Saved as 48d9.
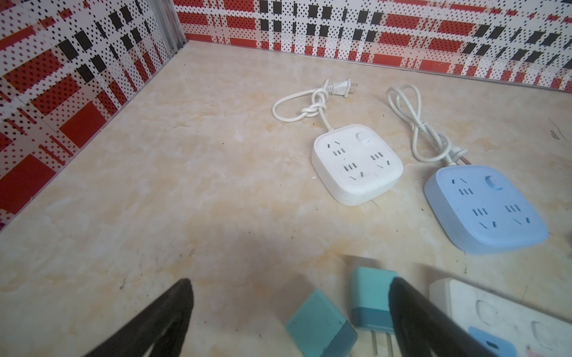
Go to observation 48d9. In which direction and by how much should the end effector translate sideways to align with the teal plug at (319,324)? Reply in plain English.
Roughly 0.024 m to the right for the teal plug at (319,324).

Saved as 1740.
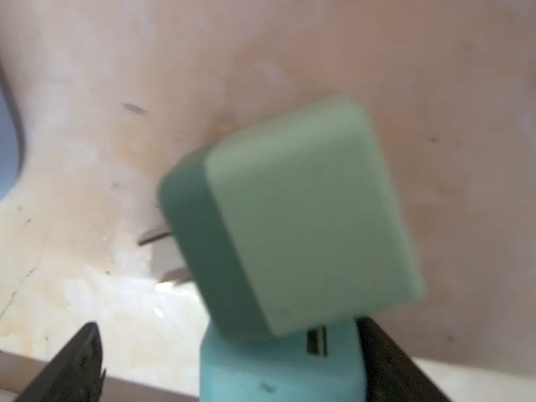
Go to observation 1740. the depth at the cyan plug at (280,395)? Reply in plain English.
The cyan plug at (280,395) sits about 0.073 m away.

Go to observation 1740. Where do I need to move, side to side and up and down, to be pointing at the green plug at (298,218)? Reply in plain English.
You'd go 0.015 m to the right and 0.048 m up.

